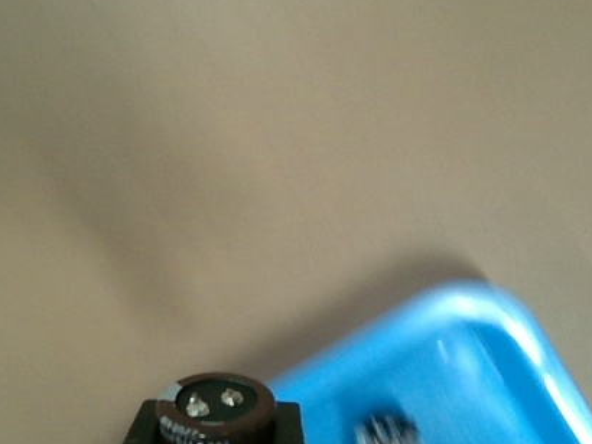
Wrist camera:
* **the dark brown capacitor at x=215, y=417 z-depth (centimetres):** 13.2
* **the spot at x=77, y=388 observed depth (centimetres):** 29.2
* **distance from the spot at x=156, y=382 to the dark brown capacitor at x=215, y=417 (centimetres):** 17.3
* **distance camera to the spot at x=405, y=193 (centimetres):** 27.8
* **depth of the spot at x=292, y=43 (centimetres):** 26.9
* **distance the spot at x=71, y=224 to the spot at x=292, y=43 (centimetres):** 14.3
